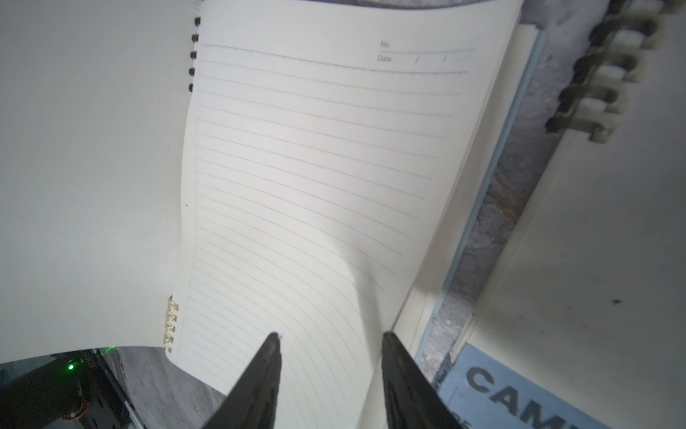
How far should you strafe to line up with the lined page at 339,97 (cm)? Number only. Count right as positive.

+0.2

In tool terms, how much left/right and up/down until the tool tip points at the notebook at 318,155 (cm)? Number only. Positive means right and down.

-1.0, -5.3

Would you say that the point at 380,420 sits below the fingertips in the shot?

yes

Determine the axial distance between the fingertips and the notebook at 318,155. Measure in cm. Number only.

7.0

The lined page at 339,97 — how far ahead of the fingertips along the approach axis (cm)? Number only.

7.5

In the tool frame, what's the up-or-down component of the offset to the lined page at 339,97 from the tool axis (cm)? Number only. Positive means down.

-8.1

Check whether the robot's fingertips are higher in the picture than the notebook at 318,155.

no

